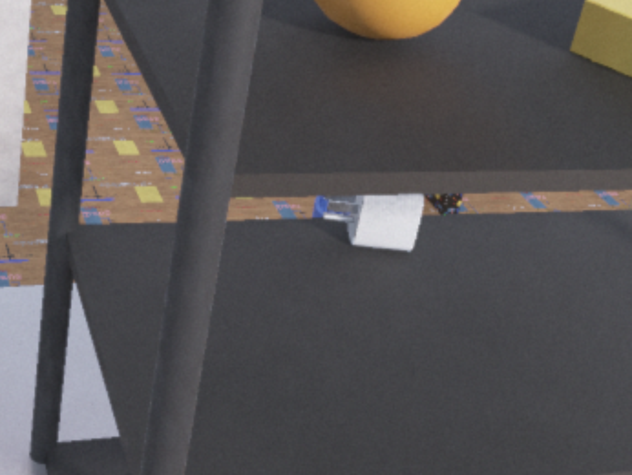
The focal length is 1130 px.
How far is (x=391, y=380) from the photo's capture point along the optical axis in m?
0.573

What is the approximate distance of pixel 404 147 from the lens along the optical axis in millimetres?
424

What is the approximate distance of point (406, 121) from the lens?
445 mm

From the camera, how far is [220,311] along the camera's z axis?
0.596 m

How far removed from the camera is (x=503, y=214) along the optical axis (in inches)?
29.41

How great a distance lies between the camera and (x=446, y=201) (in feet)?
8.834

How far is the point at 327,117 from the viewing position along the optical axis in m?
0.435

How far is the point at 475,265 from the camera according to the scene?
68.4cm

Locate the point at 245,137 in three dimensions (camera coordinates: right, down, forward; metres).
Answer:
(-0.025, -0.036, 0.407)
